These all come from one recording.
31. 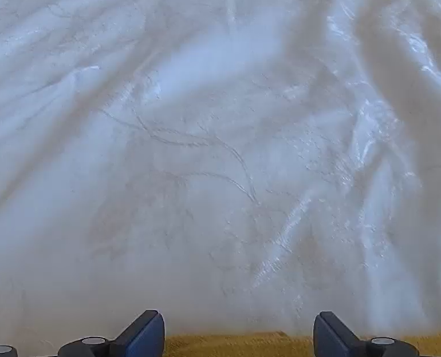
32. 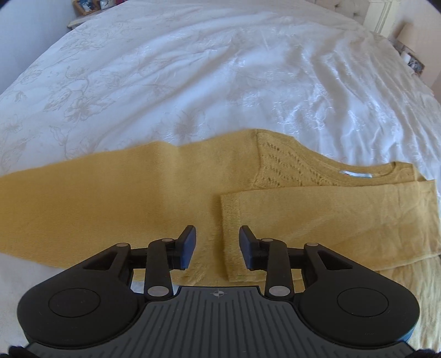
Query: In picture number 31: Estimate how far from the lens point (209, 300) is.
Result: Somewhere near 18.7 centimeters.
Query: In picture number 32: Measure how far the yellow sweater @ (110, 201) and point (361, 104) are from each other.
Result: It comes to 45.8 centimeters.
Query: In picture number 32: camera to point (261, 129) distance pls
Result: That's 24.3 centimeters.
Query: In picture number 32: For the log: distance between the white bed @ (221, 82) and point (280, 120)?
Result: Approximately 11.3 centimeters.
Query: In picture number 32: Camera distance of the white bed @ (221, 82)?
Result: I'd estimate 29.6 centimeters.
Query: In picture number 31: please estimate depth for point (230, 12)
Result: The camera is 40.5 centimeters from point (230, 12).
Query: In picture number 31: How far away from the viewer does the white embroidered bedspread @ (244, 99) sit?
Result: Depth: 29.8 centimeters.
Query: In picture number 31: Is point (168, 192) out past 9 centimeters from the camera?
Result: Yes.
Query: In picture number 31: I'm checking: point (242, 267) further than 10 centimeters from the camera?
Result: Yes.
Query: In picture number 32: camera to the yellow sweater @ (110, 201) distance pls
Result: It's about 18.8 centimeters away.
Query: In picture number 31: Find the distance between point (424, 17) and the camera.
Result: I'd say 42.5 centimeters.
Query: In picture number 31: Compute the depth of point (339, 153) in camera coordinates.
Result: Roughly 25.7 centimeters.
